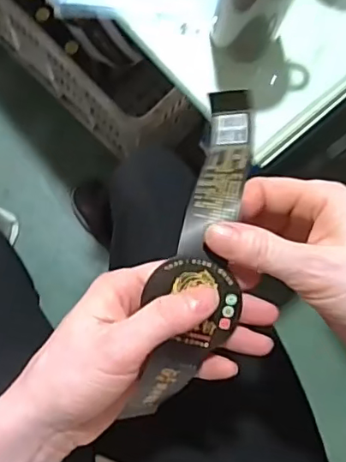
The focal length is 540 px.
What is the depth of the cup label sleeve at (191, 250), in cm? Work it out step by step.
Edge pixels: (214, 93), (152, 414)
Real size ≈ 20.9 cm
Size in pixels = √((214 - 152)² + (414 - 93)²) = 327 px
Depth = focal length × real size / size in pixels = 540 × 20.9 / 327 = 34.5 cm
